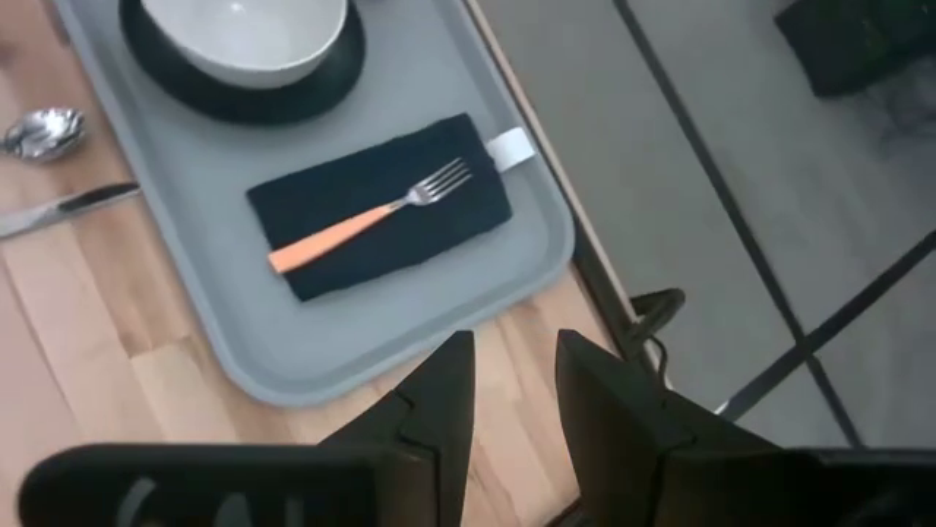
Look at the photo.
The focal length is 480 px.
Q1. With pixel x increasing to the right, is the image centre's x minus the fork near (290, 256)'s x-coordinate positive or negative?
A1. Positive.

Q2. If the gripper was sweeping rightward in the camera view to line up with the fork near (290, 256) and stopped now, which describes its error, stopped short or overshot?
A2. Overshot.

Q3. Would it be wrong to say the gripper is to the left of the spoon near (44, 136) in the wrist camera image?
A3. Yes.

